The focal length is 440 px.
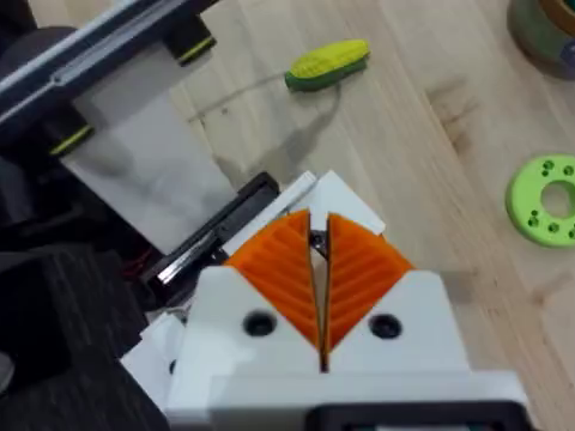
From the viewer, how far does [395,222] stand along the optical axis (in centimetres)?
43.6

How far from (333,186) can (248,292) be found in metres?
0.165

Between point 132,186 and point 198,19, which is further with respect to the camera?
point 132,186

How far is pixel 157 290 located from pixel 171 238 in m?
0.034

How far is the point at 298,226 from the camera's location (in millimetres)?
163

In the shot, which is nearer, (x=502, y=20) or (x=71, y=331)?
(x=502, y=20)

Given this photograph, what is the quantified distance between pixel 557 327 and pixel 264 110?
1.188 feet

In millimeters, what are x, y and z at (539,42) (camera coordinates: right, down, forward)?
(238, -163, 398)

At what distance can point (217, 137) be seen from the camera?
1.546ft

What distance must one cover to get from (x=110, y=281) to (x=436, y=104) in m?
1.202

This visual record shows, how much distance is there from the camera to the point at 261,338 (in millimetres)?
112

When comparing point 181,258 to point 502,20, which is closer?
point 181,258

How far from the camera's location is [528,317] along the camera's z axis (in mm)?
409

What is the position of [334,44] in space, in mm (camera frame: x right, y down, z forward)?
(47, -170, 431)

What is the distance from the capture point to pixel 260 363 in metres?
0.105

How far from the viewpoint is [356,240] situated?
153 millimetres

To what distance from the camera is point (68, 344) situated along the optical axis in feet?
4.475
